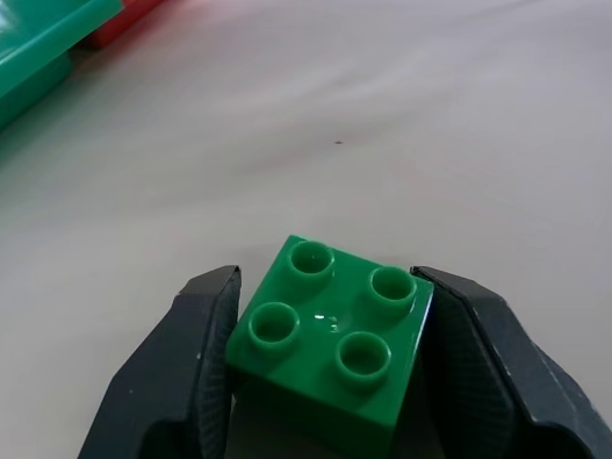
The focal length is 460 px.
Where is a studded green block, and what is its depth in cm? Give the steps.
Position in the image: (325, 338)
Opposite edges: (299, 427), (354, 256)
Size in pixels = √((354 - 299)² + (427 - 256)²) = 180 px
Actual size ≈ 3.4 cm
Depth = focal length · actual size / size in pixels = 460 · 3.4 / 180 = 8.7 cm
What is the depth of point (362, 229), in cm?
12.1
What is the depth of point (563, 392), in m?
0.06
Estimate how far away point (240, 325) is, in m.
0.08
